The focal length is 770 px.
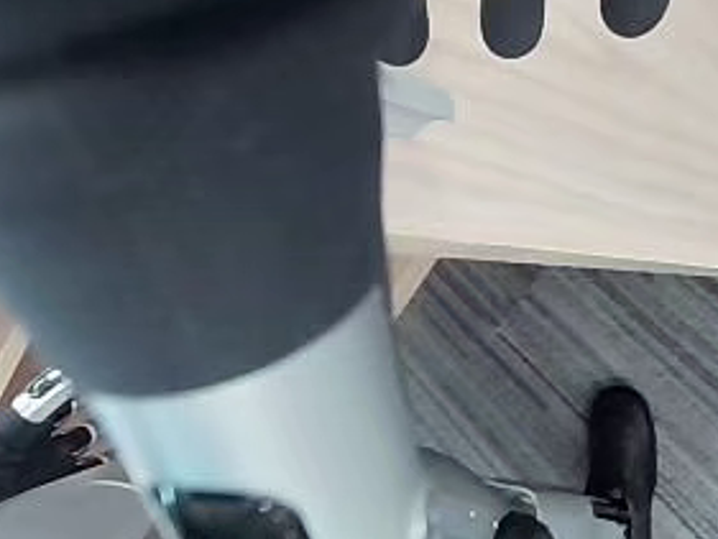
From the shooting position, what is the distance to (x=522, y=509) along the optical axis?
1.578ft

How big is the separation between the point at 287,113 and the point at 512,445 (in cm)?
84.8

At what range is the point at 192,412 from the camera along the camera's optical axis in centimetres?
11.1

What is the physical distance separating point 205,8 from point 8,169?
2.6cm

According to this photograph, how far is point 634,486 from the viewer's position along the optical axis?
0.74m

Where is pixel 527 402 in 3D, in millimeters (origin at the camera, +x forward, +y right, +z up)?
(855, 187, -146)

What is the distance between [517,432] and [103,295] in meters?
0.82

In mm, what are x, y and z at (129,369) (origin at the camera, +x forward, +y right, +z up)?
(100, -28, -12)

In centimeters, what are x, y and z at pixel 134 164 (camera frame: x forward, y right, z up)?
(6.6, -1.9, 0.9)

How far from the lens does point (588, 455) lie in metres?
0.81

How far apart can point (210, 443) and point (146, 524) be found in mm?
158

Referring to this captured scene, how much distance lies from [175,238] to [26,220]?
13 mm

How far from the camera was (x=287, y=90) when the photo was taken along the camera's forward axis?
0.202 feet

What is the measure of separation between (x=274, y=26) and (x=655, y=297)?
0.77 metres

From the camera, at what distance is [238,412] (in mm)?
112

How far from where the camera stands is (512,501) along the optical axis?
1.564 ft

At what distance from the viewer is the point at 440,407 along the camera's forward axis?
931mm

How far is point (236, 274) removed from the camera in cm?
8.4
